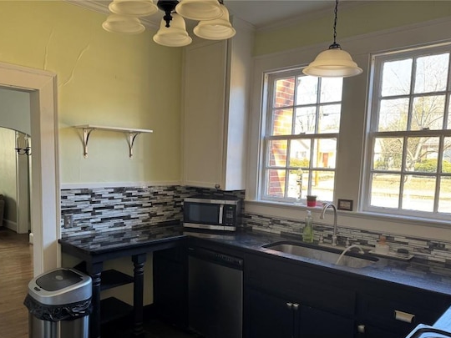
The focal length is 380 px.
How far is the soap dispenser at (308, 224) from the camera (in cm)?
293.6
